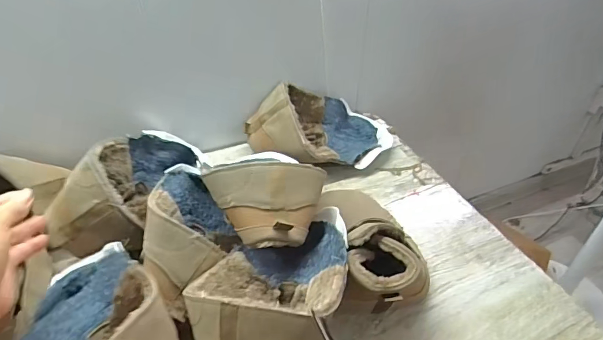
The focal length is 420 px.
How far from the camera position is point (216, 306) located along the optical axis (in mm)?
420

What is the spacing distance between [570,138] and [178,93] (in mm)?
1407

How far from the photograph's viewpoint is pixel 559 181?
1544 mm

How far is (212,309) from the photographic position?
0.42 meters

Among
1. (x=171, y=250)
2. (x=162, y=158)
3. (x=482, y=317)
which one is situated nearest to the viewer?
(x=171, y=250)

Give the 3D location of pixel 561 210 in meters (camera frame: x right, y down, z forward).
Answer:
(0.943, 0.146, 1.519)

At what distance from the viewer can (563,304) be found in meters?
0.57

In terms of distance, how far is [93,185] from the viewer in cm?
57.0

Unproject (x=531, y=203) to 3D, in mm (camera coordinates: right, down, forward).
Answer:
(855, 124, 1558)

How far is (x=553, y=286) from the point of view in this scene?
0.60 m

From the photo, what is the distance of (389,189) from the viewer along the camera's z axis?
75.2 cm

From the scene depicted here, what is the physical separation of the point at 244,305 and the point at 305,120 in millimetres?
483

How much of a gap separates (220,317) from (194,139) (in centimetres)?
45.4

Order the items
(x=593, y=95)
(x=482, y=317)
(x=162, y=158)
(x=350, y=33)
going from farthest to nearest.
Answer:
(x=593, y=95) > (x=350, y=33) > (x=162, y=158) > (x=482, y=317)

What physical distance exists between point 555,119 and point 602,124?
166 millimetres

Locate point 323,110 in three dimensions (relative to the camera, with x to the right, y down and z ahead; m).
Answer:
(0.044, -0.119, 0.840)

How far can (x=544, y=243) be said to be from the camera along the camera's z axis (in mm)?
1413

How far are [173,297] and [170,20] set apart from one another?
1.580 ft

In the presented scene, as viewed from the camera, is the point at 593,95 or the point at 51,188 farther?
the point at 593,95

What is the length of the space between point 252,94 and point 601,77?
120.9cm

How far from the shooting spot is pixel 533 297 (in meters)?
0.58

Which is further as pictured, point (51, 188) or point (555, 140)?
point (555, 140)

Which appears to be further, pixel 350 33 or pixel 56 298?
pixel 350 33
